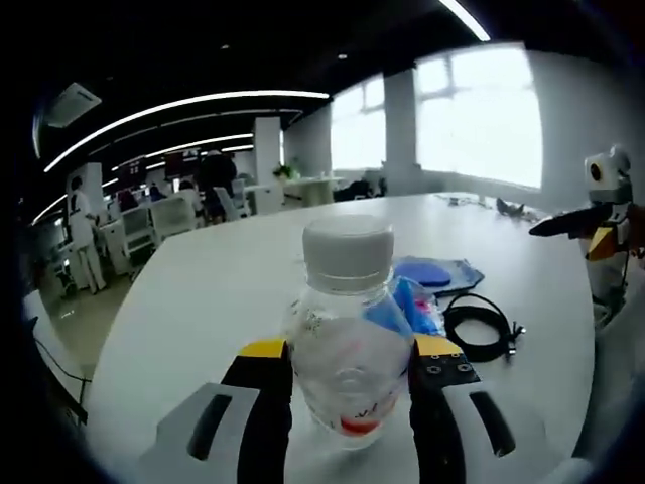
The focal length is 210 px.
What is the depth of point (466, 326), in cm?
24.4
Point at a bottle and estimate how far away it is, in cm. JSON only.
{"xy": [348, 348], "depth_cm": 7.1}
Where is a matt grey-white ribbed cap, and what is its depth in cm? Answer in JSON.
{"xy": [350, 252], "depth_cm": 6.8}
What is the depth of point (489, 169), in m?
1.912
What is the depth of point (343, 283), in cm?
7.1
